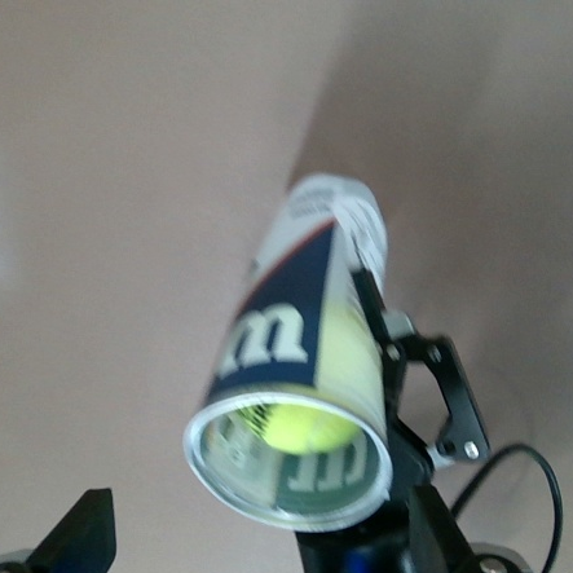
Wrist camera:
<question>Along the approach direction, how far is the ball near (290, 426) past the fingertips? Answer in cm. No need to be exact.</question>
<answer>5</answer>
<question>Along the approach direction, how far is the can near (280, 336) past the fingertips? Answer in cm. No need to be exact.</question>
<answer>4</answer>
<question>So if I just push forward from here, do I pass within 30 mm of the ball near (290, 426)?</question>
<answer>yes</answer>
